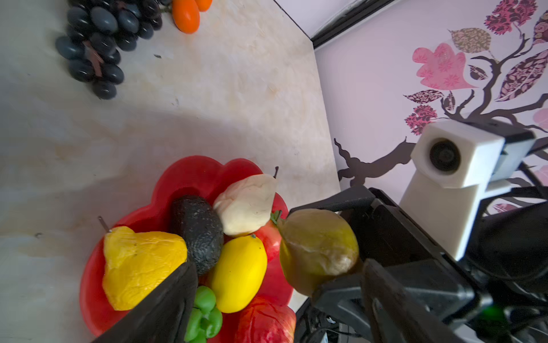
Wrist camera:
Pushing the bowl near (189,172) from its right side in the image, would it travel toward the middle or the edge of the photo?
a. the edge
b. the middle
a
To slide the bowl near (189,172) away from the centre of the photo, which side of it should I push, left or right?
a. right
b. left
a
